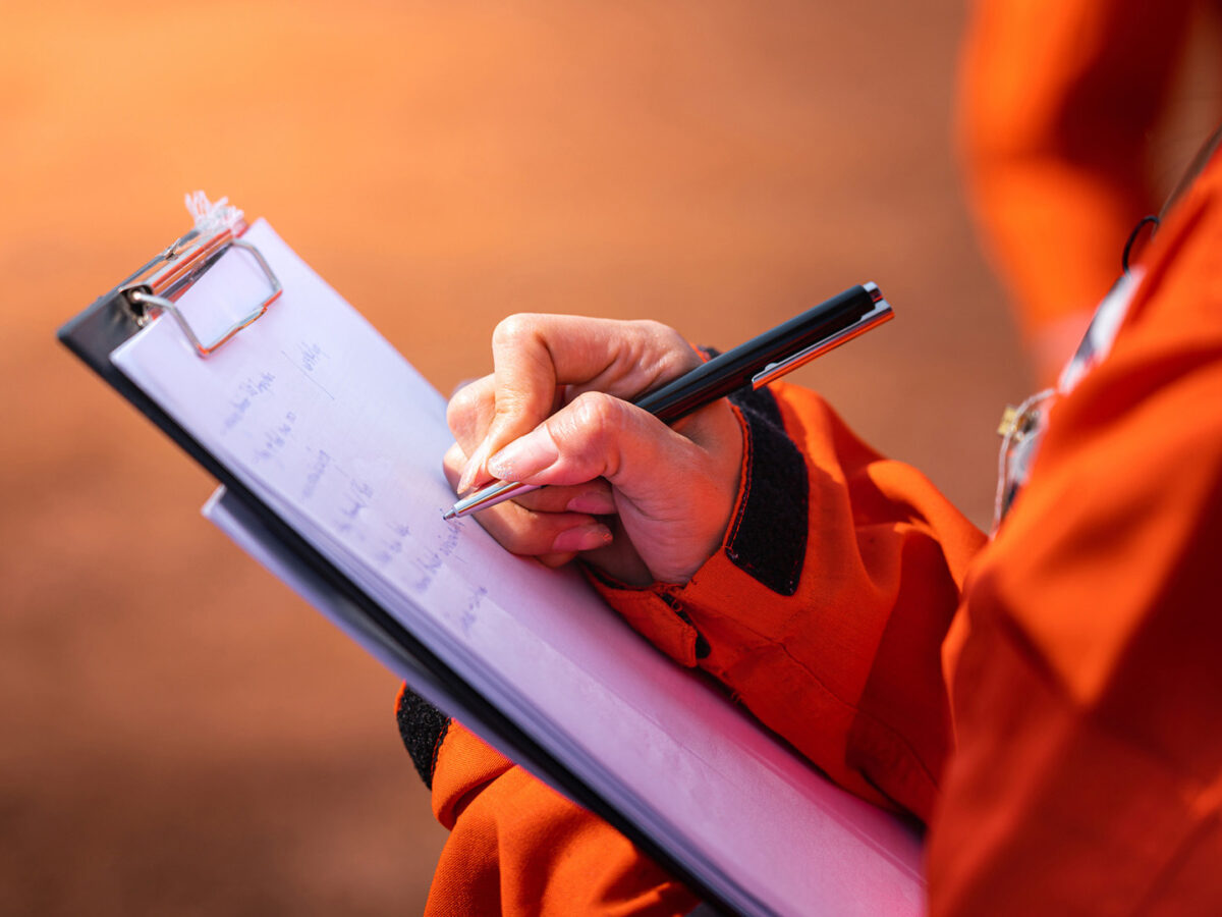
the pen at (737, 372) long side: 0.133 m
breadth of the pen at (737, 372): 0.011 m
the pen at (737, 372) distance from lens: 0.346 m
